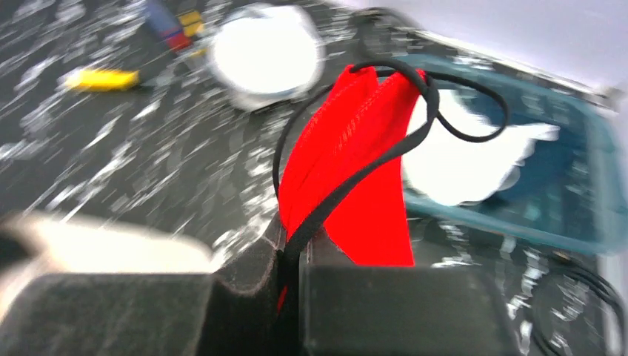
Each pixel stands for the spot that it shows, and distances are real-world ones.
The distance separating point (398,84) and point (42,111) is roughly 20.8 in.
Of point (42,111) and point (106,30), the more distant from the viewpoint is point (106,30).
Looking through the camera, point (445,262) is about 17.5 in away.
Out of point (398,84) and point (229,129), the one further from the camera is point (229,129).
Relative to the camera, point (67,64) sits at a depth of 19.1 in.
The image puts point (451,136) at a depth of 18.1 in.
The straight-line distance between point (67,64) and point (451,136) is 23.1 in.
